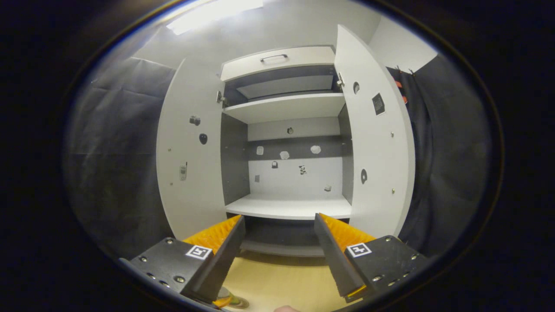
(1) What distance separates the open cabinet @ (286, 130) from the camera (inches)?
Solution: about 28.3 in
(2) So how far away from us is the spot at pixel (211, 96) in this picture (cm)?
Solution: about 41.2 cm
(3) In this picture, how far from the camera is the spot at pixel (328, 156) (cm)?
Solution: about 67.1 cm
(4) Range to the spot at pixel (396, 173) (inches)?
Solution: about 5.9 in
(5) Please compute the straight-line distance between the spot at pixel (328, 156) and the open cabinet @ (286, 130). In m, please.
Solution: about 0.266 m
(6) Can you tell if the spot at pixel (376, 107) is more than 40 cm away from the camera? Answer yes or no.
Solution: no
